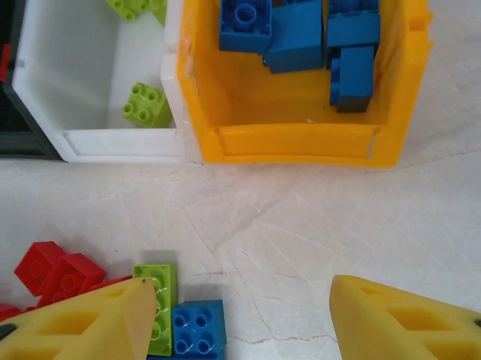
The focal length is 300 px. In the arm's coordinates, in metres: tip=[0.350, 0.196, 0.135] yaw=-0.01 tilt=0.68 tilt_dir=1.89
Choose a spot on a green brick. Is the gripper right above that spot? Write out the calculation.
Green brick: at (162, 274)
Spot straight below the gripper: (285, 260)
Gap right in the image ≈ -0.091 m
Gap up in the image ≈ -0.011 m
Image right, in the arm's axes = (cos(yaw), sin(yaw)) = (cos(-0.01), sin(-0.01)) = (1.000, -0.010)
Image up, in the arm's axes = (-sin(yaw), cos(yaw)) = (0.010, 1.000)
Move = gap right × image right + gap up × image up = -0.091 × (1.000, -0.010) + (-0.011) × (0.010, 1.000) = (-0.091, -0.010) m
Goal = tip + move = (0.350, 0.196) + (-0.091, -0.010) = (0.259, 0.186) m
Distance to move = √((-0.091)² + (-0.010)²) = 0.092 m
Lined up (within 0.02 m)? 0.092 ≥ 0.02, so no
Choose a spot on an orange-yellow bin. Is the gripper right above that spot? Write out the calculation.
Orange-yellow bin: at (252, 115)
Spot straight below the gripper: (285, 260)
Gap right in the image ≈ -0.019 m
Gap up in the image ≈ 0.107 m
Image right, in the arm's axes = (cos(yaw), sin(yaw)) = (cos(-0.01), sin(-0.01)) = (1.000, -0.010)
Image up, in the arm's axes = (-sin(yaw), cos(yaw)) = (0.010, 1.000)
Move = gap right × image right + gap up × image up = -0.019 × (1.000, -0.010) + 0.107 × (0.010, 1.000) = (-0.018, 0.107) m
Goal = tip + move = (0.350, 0.196) + (-0.018, 0.107) = (0.332, 0.303) m
Distance to move = √((-0.018)² + 0.107²) = 0.109 m
Lined up (within 0.02 m)? 0.109 ≥ 0.02, so no
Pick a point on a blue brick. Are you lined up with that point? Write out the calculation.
Blue brick: at (246, 19)
Spot straight below the gripper: (285, 260)
Gap right in the image ≈ -0.011 m
Gap up in the image ≈ 0.149 m
Image right, in the arm's axes = (cos(yaw), sin(yaw)) = (cos(-0.01), sin(-0.01)) = (1.000, -0.010)
Image up, in the arm's axes = (-sin(yaw), cos(yaw)) = (0.010, 1.000)
Move = gap right × image right + gap up × image up = -0.011 × (1.000, -0.010) + 0.149 × (0.010, 1.000) = (-0.010, 0.149) m
Goal = tip + move = (0.350, 0.196) + (-0.010, 0.149) = (0.340, 0.345) m
Distance to move = √((-0.010)² + 0.149²) = 0.149 m
Lined up (within 0.02 m)? 0.149 ≥ 0.02, so no
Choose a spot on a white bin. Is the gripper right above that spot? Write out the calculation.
White bin: at (83, 58)
Spot straight below the gripper: (285, 260)
Gap right in the image ≈ -0.149 m
Gap up in the image ≈ 0.157 m
Image right, in the arm's axes = (cos(yaw), sin(yaw)) = (cos(-0.01), sin(-0.01)) = (1.000, -0.010)
Image up, in the arm's axes = (-sin(yaw), cos(yaw)) = (0.010, 1.000)
Move = gap right × image right + gap up × image up = -0.149 × (1.000, -0.010) + 0.157 × (0.010, 1.000) = (-0.147, 0.158) m
Goal = tip + move = (0.350, 0.196) + (-0.147, 0.158) = (0.203, 0.354) m
Distance to move = √((-0.147)² + 0.158²) = 0.216 m
Lined up (within 0.02 m)? 0.216 ≥ 0.02, so no
